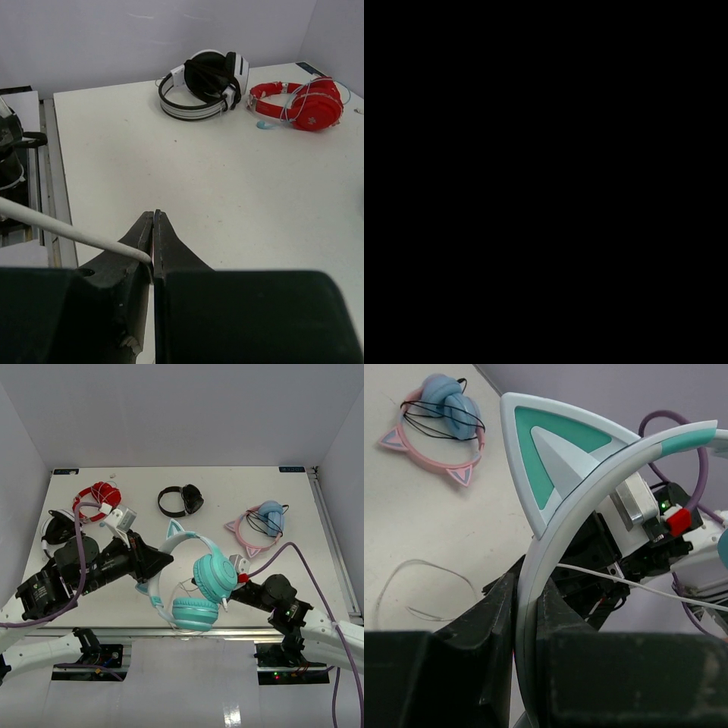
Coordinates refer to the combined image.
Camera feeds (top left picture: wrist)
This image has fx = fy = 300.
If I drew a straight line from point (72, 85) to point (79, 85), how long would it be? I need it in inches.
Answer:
0.6
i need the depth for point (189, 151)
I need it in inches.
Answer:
21.5
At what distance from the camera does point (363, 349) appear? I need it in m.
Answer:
0.324
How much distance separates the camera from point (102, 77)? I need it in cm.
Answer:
71.5
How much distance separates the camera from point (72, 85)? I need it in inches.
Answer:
27.6
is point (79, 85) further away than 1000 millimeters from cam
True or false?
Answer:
False
